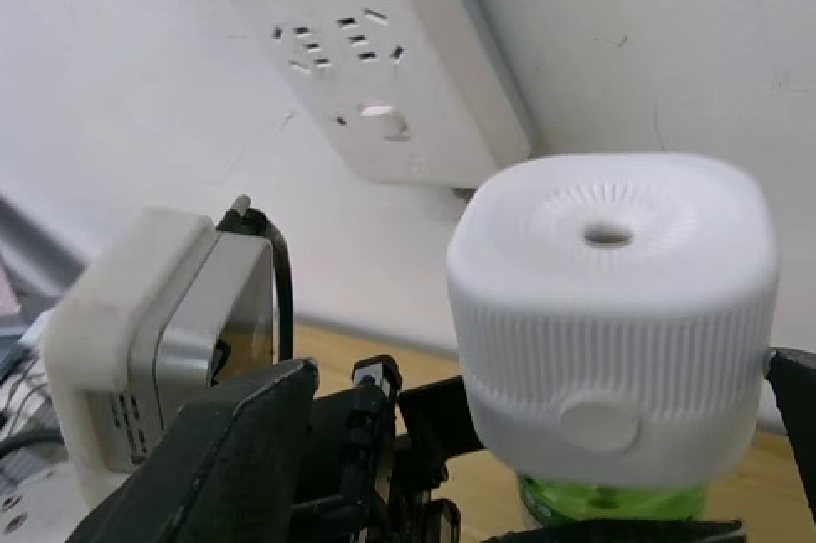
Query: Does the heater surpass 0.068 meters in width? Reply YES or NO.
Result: NO
